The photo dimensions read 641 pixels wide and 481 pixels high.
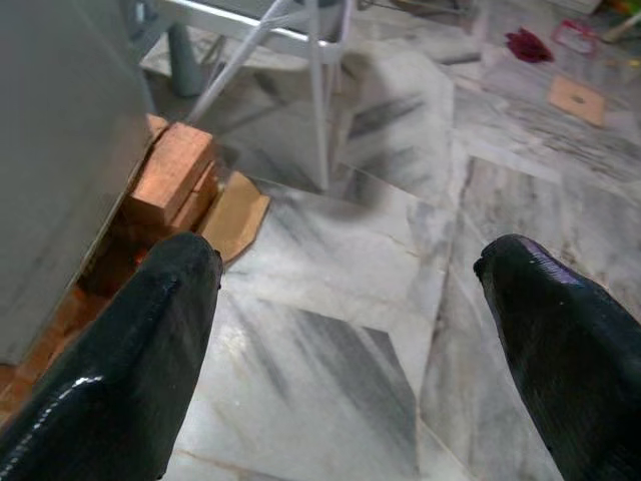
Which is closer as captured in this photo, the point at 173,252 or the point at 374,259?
the point at 173,252

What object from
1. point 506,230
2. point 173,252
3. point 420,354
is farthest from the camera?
point 506,230

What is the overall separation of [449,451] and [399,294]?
33.7 cm

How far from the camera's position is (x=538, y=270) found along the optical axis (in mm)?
80

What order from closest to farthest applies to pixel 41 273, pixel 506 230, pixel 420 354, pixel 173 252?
pixel 173 252 < pixel 41 273 < pixel 420 354 < pixel 506 230

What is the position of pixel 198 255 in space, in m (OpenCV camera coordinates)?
(-0.026, 0.004, 0.085)

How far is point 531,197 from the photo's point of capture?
47.59 inches

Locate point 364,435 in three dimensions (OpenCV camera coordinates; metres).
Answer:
(0.083, 0.387, 0.792)

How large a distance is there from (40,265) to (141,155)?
292 millimetres

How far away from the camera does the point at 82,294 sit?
0.724 metres

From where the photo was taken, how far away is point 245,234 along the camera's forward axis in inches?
36.62

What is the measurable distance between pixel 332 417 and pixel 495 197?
77.6 cm

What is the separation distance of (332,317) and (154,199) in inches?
17.28

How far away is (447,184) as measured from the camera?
1.169 meters

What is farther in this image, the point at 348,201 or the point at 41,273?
the point at 348,201

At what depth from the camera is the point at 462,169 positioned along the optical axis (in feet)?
3.976

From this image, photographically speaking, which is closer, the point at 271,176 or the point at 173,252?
the point at 173,252

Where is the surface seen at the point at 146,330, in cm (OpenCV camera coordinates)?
(-2.7, 1.4, 6.2)

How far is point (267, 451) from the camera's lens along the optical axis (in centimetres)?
74.5

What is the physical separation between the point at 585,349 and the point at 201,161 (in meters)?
0.834

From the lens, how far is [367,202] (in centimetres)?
107.7

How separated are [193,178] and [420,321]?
58.8 cm

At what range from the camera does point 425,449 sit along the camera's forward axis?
0.801m
